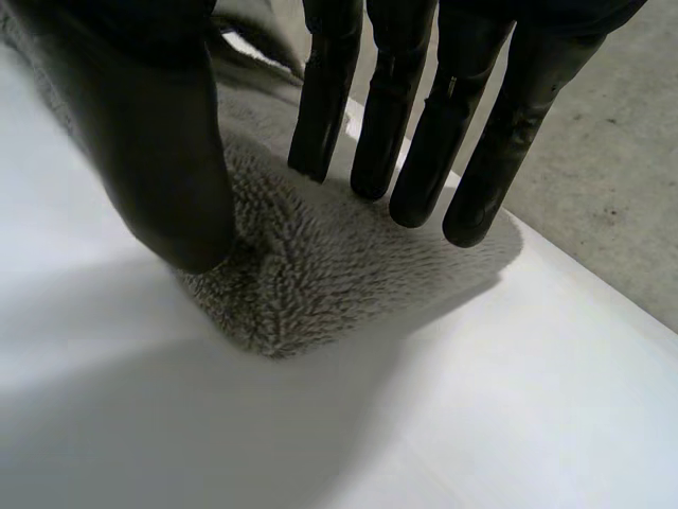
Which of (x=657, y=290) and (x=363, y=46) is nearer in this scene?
(x=657, y=290)

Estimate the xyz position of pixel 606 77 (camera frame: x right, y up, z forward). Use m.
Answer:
(0.349, 0.222, 0.531)

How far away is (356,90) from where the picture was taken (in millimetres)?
737

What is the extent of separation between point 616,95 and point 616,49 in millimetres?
57

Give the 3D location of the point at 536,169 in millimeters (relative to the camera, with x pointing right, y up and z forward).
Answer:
(285, 116, 589)

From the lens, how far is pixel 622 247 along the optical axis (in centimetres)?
53.9

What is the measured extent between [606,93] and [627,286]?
9.90 inches

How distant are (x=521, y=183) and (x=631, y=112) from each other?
15.3 centimetres

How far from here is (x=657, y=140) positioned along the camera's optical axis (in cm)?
50.8

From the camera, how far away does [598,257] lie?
0.556 metres

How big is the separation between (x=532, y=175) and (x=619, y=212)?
11.9 cm

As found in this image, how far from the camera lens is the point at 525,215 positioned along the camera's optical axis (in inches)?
23.71

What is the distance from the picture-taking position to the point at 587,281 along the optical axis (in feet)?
1.675

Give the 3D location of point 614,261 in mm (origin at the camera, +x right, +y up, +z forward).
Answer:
(369, -14, 545)

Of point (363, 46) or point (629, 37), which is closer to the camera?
point (629, 37)

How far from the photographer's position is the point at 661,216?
0.514 meters

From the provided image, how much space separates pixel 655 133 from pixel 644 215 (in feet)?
0.333

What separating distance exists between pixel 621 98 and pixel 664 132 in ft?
0.215

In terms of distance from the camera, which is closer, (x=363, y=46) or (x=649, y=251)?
(x=649, y=251)

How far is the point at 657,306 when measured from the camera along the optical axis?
1.720 ft

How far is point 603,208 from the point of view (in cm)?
54.7
